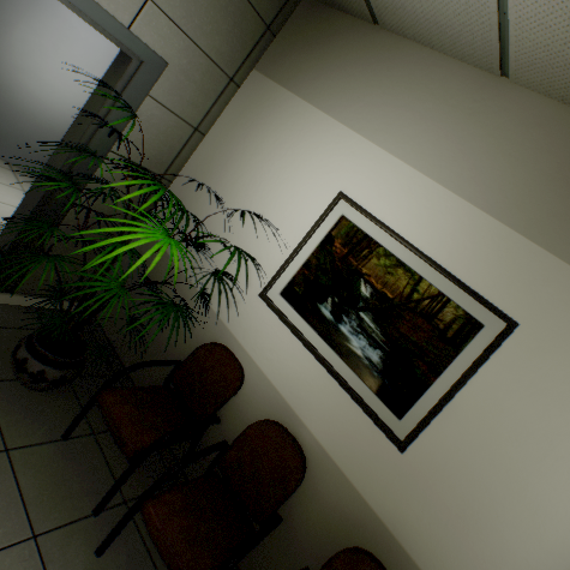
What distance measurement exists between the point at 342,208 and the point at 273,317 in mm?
855

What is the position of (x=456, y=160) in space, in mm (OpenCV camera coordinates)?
(1000, -727, 2116)

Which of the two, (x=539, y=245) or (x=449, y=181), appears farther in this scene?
(x=449, y=181)

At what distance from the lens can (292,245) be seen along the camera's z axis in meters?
2.61

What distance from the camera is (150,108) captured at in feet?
9.18

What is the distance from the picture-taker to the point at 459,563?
6.05 feet

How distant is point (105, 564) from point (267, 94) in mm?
3122

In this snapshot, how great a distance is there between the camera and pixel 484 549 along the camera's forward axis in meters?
1.80

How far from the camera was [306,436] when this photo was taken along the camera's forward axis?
2.34 m

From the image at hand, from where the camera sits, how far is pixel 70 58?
15.5 ft

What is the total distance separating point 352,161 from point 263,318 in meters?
1.21

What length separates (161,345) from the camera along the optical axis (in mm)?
3077

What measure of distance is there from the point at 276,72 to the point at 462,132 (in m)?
1.58

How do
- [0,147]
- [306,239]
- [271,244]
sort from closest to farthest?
[306,239] < [271,244] < [0,147]

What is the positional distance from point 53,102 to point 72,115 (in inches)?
9.4

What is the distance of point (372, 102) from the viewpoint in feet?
8.06

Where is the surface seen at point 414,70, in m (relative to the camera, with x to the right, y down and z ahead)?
(0.84, -1.39, 2.33)

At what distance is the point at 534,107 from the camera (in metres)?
1.94

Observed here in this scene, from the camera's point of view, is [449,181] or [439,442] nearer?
[439,442]

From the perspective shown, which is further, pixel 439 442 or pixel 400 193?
pixel 400 193

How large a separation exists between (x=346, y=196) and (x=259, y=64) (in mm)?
1502

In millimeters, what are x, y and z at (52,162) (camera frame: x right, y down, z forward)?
(-1633, -875, 2796)

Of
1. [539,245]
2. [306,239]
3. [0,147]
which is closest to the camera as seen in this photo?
[539,245]
